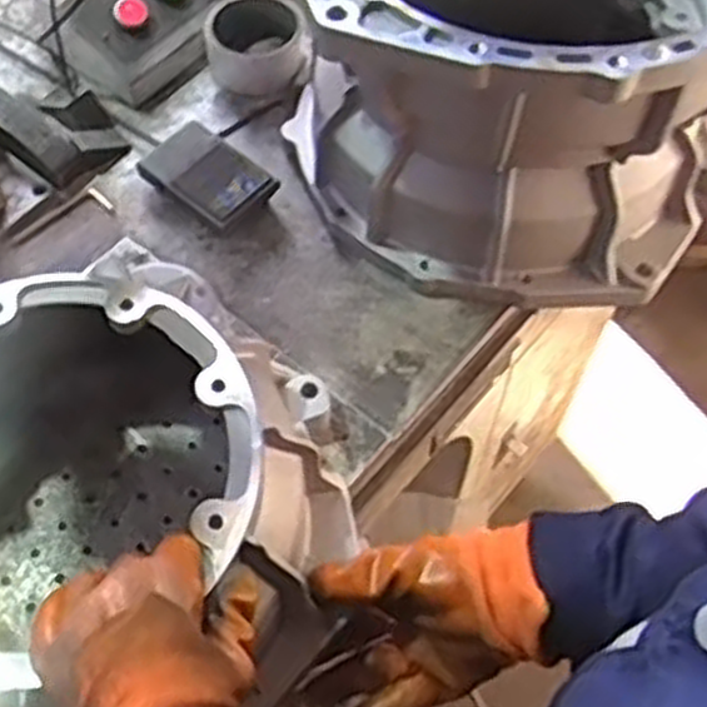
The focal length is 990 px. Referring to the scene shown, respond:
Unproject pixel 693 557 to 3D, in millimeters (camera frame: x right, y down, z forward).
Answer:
(157, 94, 506)

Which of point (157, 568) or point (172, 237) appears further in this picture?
point (172, 237)

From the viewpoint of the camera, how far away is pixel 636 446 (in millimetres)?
1834

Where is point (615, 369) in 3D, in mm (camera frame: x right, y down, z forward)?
(433, 23, 1762)

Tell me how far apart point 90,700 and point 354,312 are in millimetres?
380

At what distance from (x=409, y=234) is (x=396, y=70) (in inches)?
7.73

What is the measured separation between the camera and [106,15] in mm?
844

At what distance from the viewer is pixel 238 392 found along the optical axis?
22.78 inches

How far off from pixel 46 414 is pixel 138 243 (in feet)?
0.54

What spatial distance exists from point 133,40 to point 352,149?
0.848ft

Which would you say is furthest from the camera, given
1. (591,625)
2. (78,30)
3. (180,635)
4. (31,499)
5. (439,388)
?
(78,30)

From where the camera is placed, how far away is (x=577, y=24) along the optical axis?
91.6 cm

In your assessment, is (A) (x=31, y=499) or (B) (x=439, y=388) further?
(B) (x=439, y=388)

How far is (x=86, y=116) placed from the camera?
0.83 meters

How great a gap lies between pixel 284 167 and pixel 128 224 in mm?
141

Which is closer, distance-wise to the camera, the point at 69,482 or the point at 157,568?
the point at 157,568

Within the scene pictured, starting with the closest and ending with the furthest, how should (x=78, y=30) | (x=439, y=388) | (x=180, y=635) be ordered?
(x=180, y=635), (x=439, y=388), (x=78, y=30)

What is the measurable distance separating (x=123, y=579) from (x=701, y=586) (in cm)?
27.1

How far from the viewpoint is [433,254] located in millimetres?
762

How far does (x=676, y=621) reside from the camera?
31.9cm

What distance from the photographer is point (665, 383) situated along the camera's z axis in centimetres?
172.5

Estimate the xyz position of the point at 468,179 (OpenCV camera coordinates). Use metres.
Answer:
(0.079, -0.122, 0.703)

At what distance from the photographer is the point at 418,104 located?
616 millimetres
